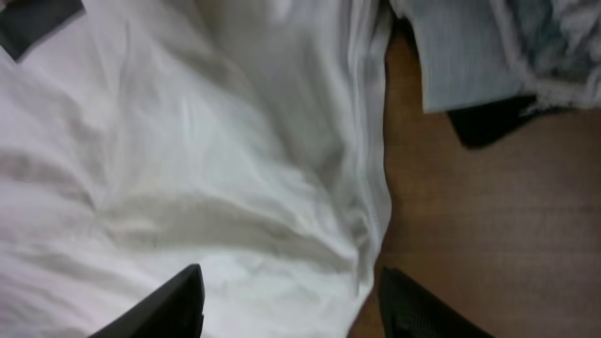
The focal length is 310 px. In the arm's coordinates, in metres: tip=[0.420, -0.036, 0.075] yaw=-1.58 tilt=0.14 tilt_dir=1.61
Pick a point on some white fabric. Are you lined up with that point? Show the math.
White fabric: at (191, 108)
Going straight down, the gripper lands at: (319, 167)
Error right in the picture ~ -0.072 m
Error up in the picture ~ 0.031 m
Picture right, in the arm's axes = (cos(yaw), sin(yaw)) = (cos(-1.58), sin(-1.58)) = (-0.009, -1.000)
Picture up, in the arm's axes = (-sin(yaw), cos(yaw)) = (1.000, -0.009)
Move = error right * picture right + error up * picture up = -0.072 * (-0.009, -1.000) + 0.031 * (1.000, -0.009) = (0.032, 0.072) m
New position = tip + move = (0.420, -0.036) + (0.032, 0.072) = (0.452, 0.036) m
Length of the move = sqrt(0.032**2 + 0.072**2) = 0.079 m
Lined up (within 0.02 m)? 0.079 >= 0.02, so no
